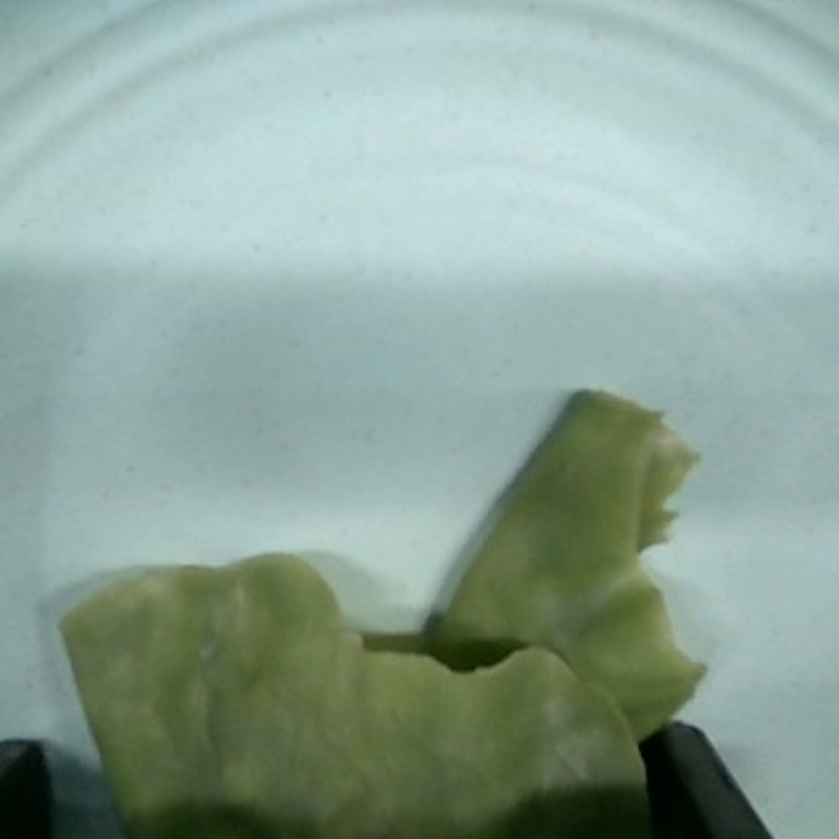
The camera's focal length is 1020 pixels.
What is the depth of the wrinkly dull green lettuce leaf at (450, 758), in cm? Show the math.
Actual size ~ 6.4 cm
Opposite edges: (117, 801), (632, 736)
Size in the image = sqrt((632 - 117)**2 + (801 - 736)**2) = 519 px
Distance from the camera = focal length * actual size / size in the image = 1020 * 6.4 / 519 = 12.6 cm
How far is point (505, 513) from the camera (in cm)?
12.9
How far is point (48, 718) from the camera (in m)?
0.136
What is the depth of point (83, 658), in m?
0.128
